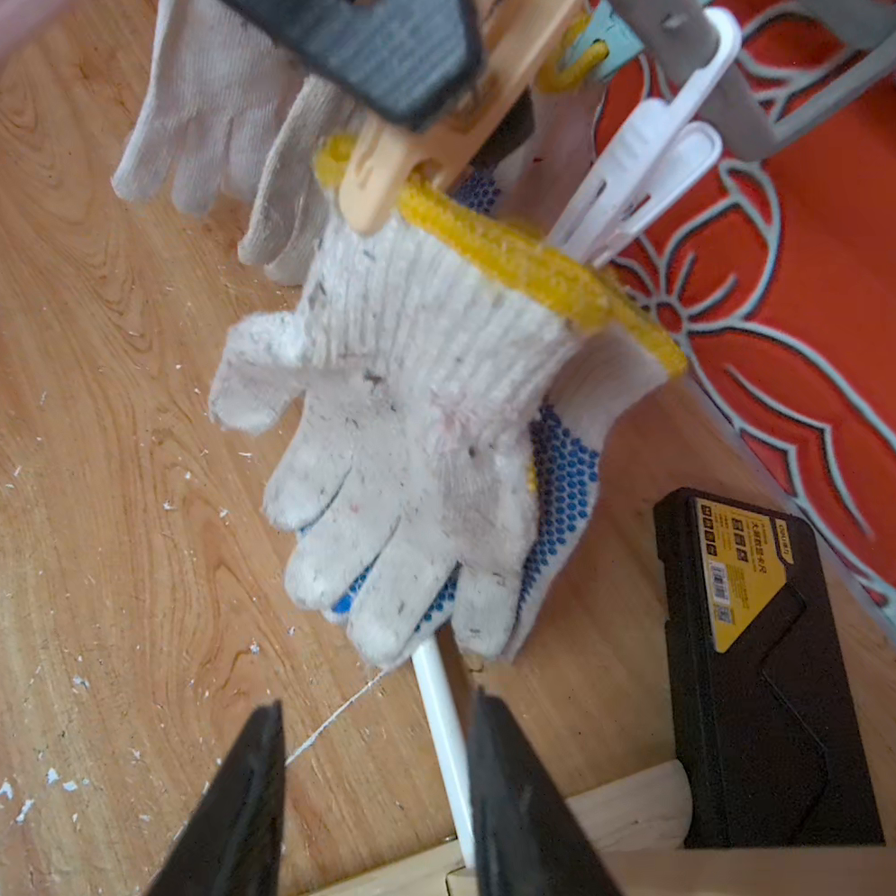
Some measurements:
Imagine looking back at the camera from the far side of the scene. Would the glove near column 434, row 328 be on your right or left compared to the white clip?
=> right
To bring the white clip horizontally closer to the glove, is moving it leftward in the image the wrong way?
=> no
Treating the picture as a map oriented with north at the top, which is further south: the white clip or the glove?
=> the glove
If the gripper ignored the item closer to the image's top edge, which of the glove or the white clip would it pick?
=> the glove
